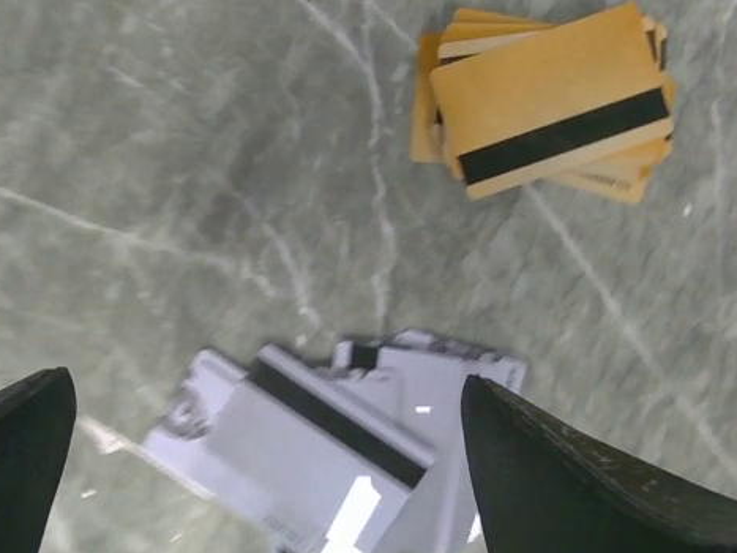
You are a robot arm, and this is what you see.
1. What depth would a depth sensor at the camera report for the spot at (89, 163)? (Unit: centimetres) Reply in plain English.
That's 28.5 cm.
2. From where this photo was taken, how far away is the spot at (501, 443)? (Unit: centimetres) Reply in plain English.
Close to 12.4 cm.
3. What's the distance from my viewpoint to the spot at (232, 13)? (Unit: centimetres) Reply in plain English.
28.9 cm from the camera.
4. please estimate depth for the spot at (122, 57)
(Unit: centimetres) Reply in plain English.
Roughly 28.5 cm from the viewpoint.
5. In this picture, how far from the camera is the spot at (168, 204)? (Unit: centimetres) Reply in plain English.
Estimated at 28.9 cm.
